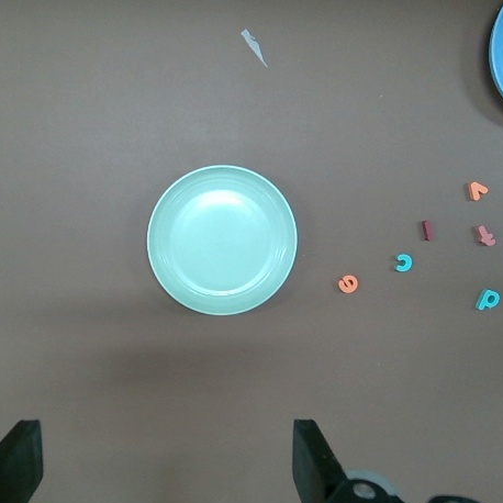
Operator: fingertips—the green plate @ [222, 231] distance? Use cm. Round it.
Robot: 43 centimetres
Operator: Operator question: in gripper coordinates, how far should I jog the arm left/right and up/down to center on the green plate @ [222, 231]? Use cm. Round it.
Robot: right 5 centimetres, up 8 centimetres
